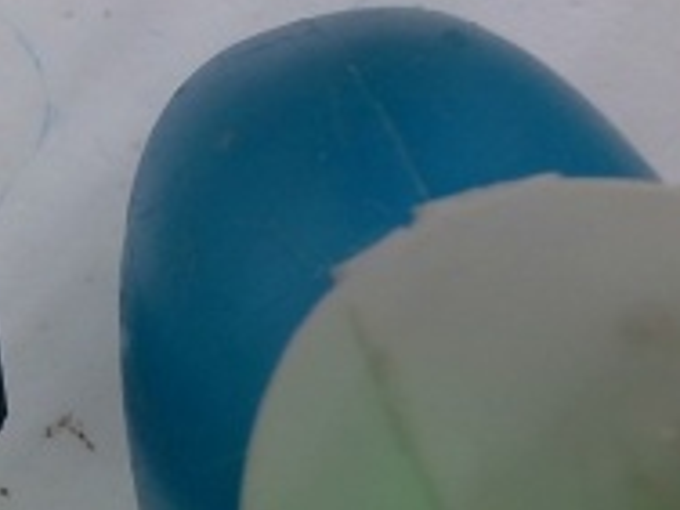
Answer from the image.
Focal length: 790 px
Depth to the point at <511, 34>, please.
Answer:
The depth is 9.7 in.
Depth to the point at <41, 425>, please.
Answer:
The depth is 8.4 in.
Depth to the point at <27, 179>, please.
Answer:
The depth is 9.0 in.
Depth to the point at <52, 92>, please.
Answer:
The depth is 9.2 in.
Depth to the point at <95, 160>, please.
Answer:
The depth is 9.1 in.
Depth to the point at <66, 218>, please.
Answer:
The depth is 8.9 in.
What depth would a depth sensor at the camera report for the point at <132, 157>?
Answer:
9.1 in from the camera.
How distant is the point at <41, 425> from the point at <511, 34>?
Answer:
Somewhere around 7.1 in.
